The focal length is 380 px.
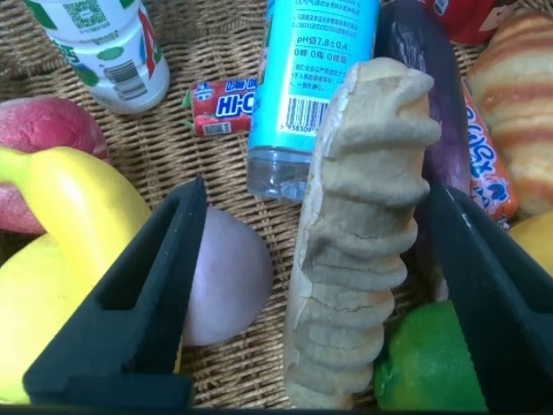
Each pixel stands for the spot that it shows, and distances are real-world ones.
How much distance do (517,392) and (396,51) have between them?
0.174 meters

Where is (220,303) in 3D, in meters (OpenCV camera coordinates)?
(-0.025, 0.044, 0.171)

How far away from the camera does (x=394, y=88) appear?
11.8cm

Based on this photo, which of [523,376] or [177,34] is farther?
[177,34]

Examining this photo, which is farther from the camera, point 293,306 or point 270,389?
point 270,389

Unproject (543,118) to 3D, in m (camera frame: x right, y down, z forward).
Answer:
(0.153, -0.051, 0.208)

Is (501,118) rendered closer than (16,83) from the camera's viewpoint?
Yes

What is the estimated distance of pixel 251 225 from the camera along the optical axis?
22.6 centimetres

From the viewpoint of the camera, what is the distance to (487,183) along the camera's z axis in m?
0.207

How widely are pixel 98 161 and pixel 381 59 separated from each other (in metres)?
0.112

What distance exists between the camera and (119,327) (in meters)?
0.073

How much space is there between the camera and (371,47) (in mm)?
189

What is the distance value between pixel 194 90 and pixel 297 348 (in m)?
0.166

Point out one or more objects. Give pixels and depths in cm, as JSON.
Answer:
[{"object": "ridged cream bread roll", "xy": [354, 231], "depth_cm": 12.9}]

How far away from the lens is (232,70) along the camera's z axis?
258mm

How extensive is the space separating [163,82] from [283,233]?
12.2 centimetres

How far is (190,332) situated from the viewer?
170mm

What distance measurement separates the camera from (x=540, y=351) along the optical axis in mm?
69
